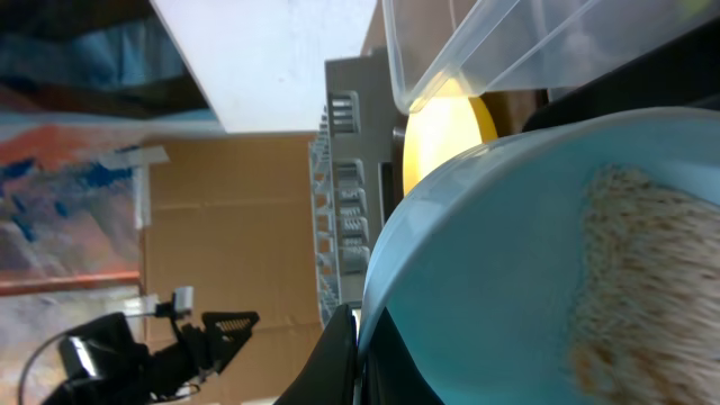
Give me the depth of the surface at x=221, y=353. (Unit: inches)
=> Approx. 19.6 inches.
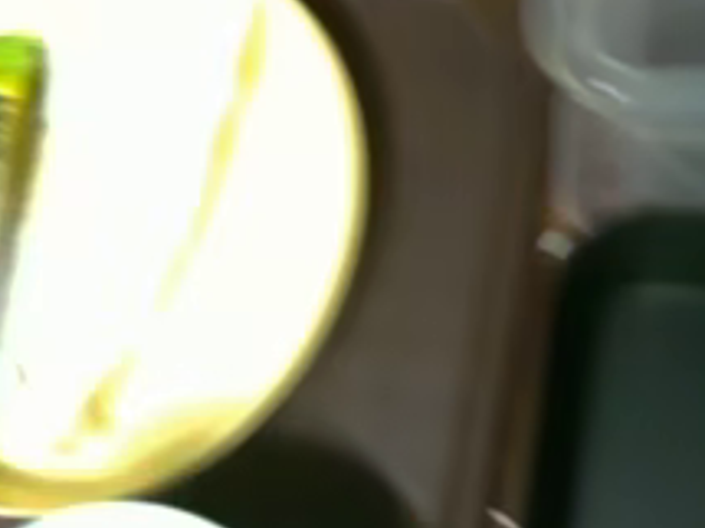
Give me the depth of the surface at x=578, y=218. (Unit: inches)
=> Approx. 11.6 inches.
